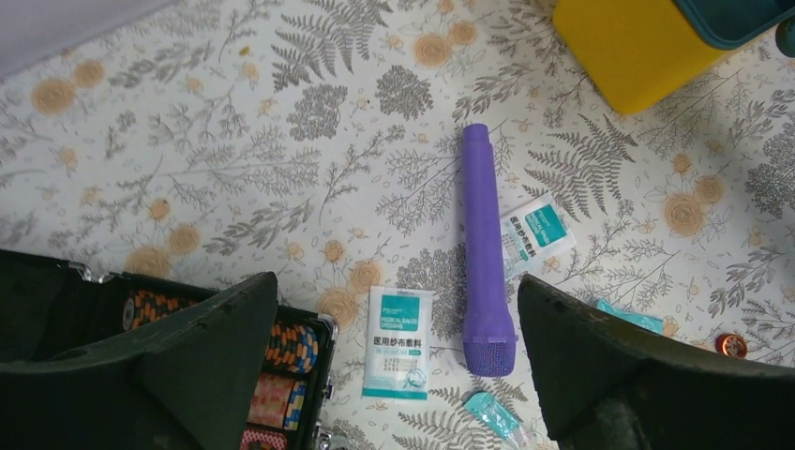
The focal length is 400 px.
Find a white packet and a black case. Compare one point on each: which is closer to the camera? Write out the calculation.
White packet: at (398, 319), depth ≈ 37.7 cm
Black case: at (81, 314), depth ≈ 32.5 cm
Comparison: 32.5 < 37.7
Closer to the camera: black case
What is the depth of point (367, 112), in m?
0.415
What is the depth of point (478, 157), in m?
0.382
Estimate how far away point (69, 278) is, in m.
0.326
